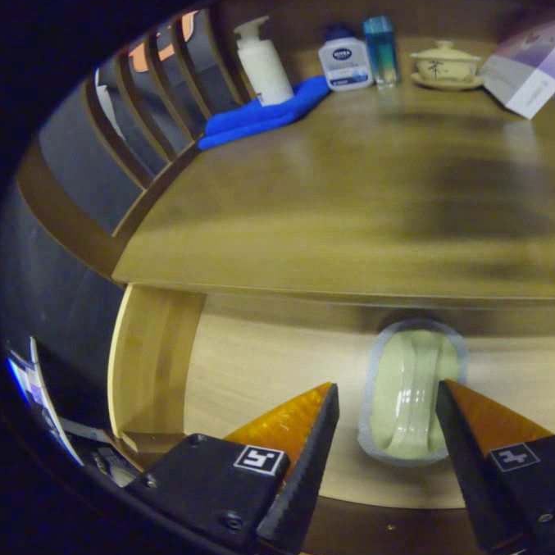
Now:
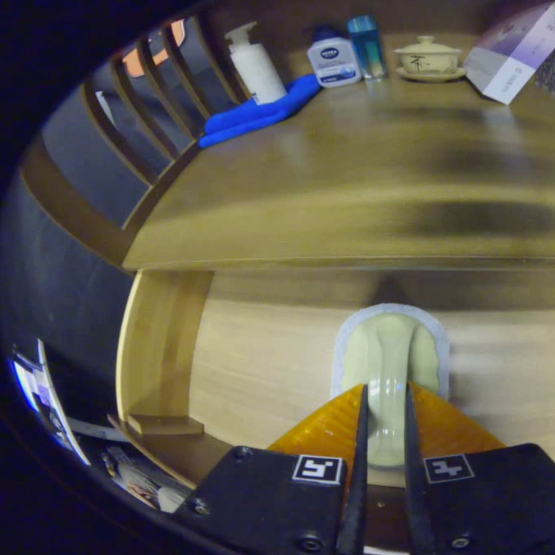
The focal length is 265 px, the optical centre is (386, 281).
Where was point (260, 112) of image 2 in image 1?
[265, 114]
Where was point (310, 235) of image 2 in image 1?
[316, 260]
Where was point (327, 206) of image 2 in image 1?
[335, 226]
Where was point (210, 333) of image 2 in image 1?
[205, 349]
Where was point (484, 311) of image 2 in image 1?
[495, 337]
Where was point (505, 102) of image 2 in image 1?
[528, 117]
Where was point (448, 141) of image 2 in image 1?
[468, 156]
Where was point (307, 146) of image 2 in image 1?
[313, 155]
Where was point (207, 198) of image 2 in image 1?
[203, 209]
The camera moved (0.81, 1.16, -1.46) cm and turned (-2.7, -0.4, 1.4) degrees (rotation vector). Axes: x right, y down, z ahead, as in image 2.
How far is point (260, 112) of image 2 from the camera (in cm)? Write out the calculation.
In image 1: (265, 114)
Lens distortion: too large to triangulate
Estimated depth ≈ 21.1 cm
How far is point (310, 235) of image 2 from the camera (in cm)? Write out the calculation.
In image 1: (316, 260)
Lens distortion: too large to triangulate
Estimated depth ≈ 13.5 cm
